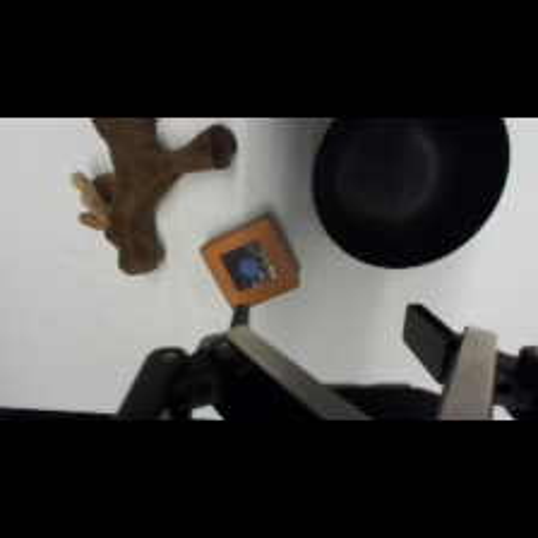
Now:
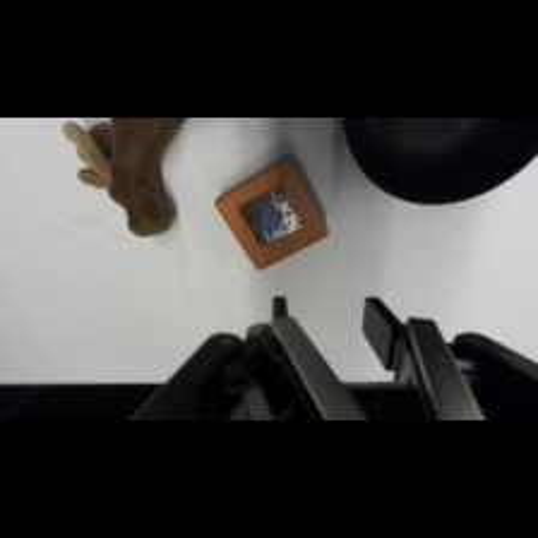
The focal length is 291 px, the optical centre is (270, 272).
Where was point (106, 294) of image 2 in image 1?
[89, 325]
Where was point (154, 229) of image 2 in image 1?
[142, 269]
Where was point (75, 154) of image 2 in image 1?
[78, 199]
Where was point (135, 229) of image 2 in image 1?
[125, 268]
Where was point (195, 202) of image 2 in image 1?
[183, 247]
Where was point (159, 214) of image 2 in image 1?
[148, 256]
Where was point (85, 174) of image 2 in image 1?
[85, 217]
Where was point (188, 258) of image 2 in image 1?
[171, 296]
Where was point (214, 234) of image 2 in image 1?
[198, 276]
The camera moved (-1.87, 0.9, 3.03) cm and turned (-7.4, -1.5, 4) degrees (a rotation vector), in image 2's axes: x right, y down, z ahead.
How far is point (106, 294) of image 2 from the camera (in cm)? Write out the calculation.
Same point in image 1: (89, 325)
Lens distortion: small
With the camera's turn undone = (89, 325) rotated by (7.4, 1.5, -4) degrees = (105, 298)
Disparity in y = 298 - 294 = 4 px, too small to triangulate
Depth by eye: about 40.0 cm
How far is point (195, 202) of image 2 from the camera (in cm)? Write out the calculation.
Same point in image 1: (183, 247)
Lens distortion: small
With the camera's turn undone = (183, 247) rotated by (7.4, 1.5, -4) degrees = (187, 215)
Disparity in y = 215 - 202 = 13 px
Pixels from centre = 215 - 272 = -57 px
Depth = (focal length * move down - pixels from centre * move ahead) / disparity = (291 * 0.9 - (-57) * 3.03) / 13 = (261.9 - (-172.71)) / 13 = 434.61 / 13 = 33.4 cm
